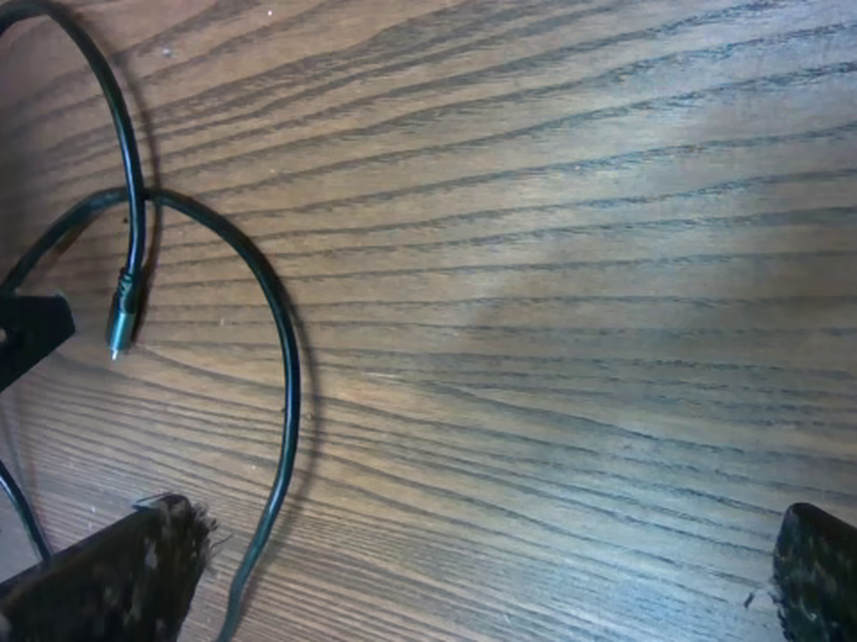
**Question:** The distance from the gripper fingertips to the small plug is what, in metres?
**Answer:** Around 0.19 metres

